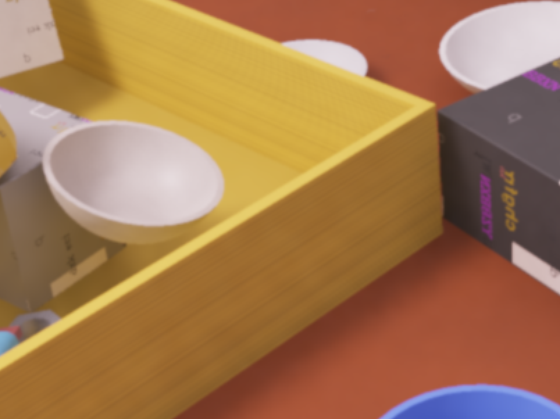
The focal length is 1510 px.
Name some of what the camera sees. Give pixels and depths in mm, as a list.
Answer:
- bowl (131, 181): 733 mm

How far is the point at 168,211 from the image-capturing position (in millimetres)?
721

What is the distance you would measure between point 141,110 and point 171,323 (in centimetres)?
27.5

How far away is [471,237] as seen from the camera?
75.3 centimetres

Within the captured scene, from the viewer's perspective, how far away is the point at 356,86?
0.746 meters

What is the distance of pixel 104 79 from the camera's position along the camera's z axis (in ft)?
3.032

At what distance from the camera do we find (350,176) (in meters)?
0.692

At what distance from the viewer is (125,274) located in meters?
0.754

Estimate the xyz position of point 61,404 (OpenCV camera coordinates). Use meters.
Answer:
(-0.087, 0.079, 0.613)

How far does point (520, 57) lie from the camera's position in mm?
897

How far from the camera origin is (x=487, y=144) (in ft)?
2.323

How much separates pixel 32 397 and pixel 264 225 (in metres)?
0.128

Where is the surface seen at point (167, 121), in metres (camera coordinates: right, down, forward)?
(-0.065, -0.051, 0.878)
